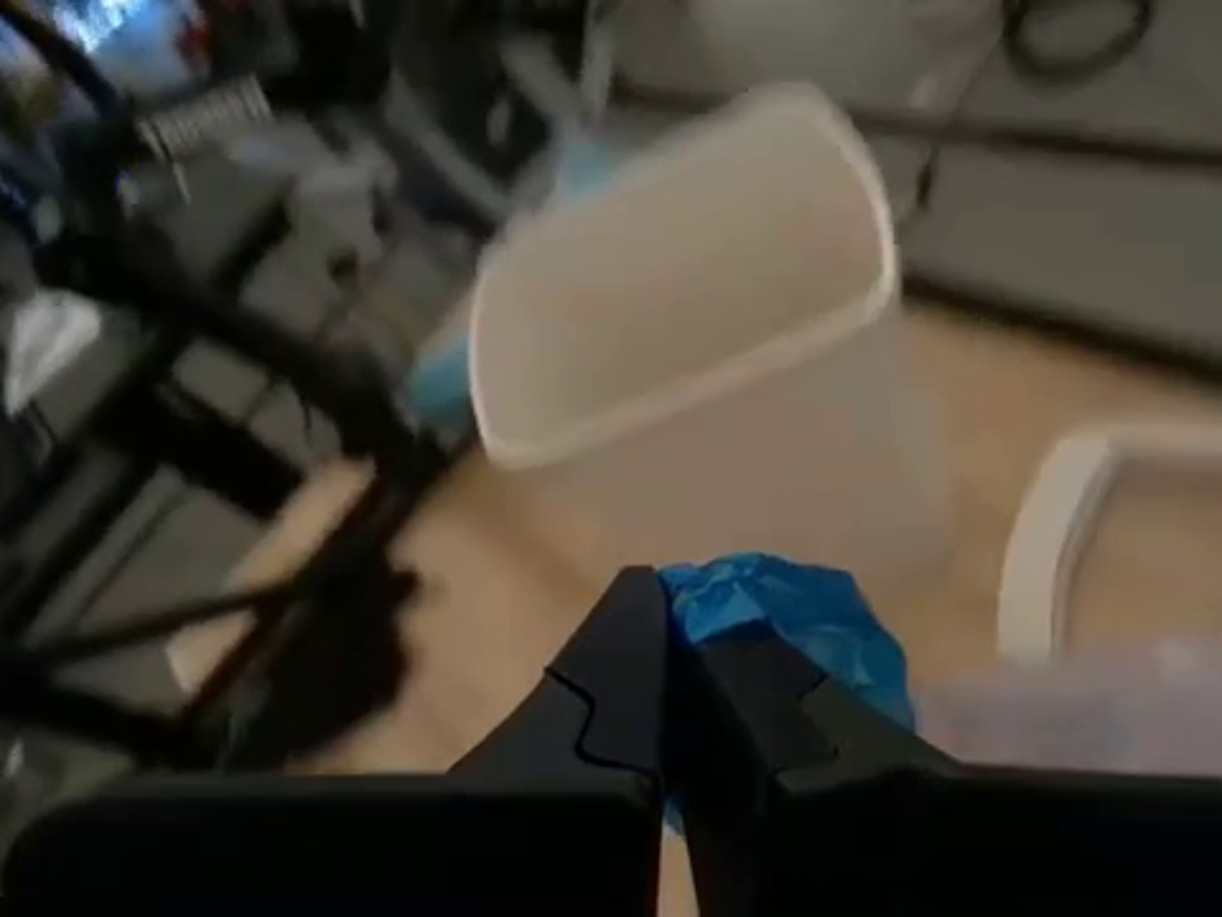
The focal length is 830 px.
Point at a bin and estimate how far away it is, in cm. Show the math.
Location: (701, 396)
Opposite edges: (474, 412), (903, 319)
Apparent size = √((903 - 474)² + (412 - 319)²) = 439 px
True size ≈ 22.2 cm
Distance from the camera = focal length × true size / apparent size = 830 × 22.2 / 439 = 42.0 cm
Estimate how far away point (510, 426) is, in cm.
46.3
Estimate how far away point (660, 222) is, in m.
0.491
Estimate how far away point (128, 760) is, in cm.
80.1
